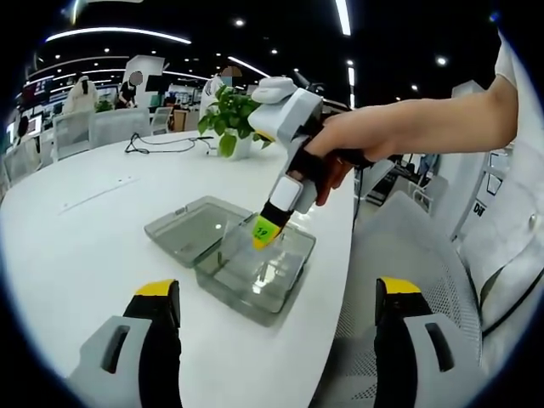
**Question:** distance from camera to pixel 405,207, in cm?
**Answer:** 29.2 centimetres from the camera.

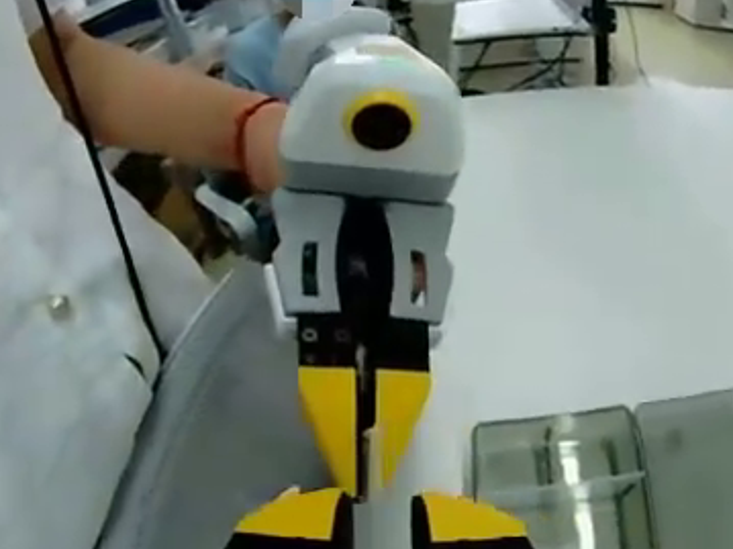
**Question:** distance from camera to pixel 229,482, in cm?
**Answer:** 25.6 centimetres from the camera.

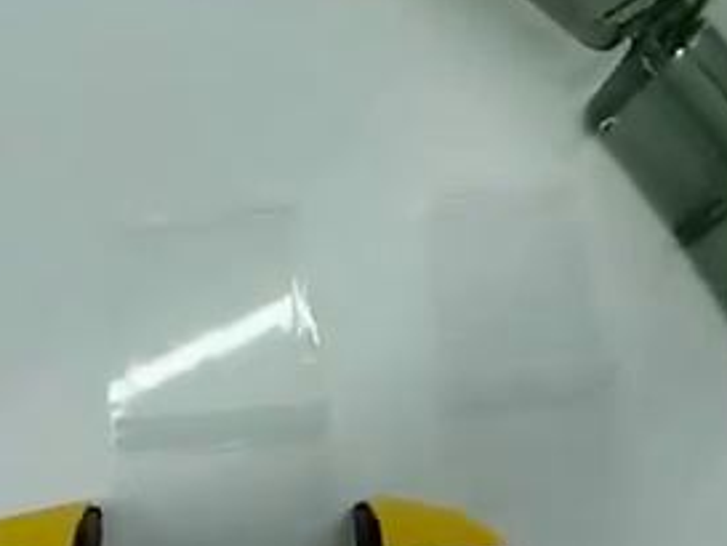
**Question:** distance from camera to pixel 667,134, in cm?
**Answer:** 15.5 centimetres from the camera.

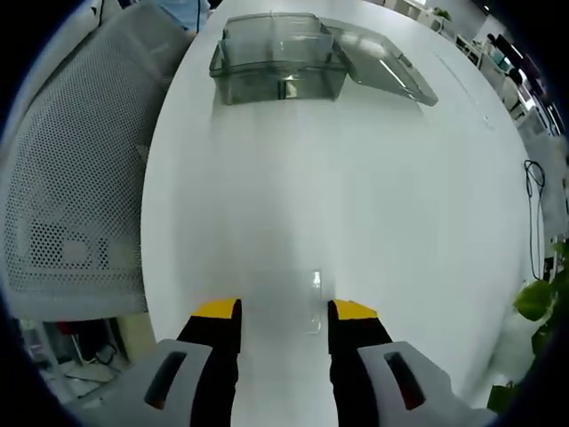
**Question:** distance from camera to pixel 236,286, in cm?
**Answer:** 12.0 centimetres from the camera.

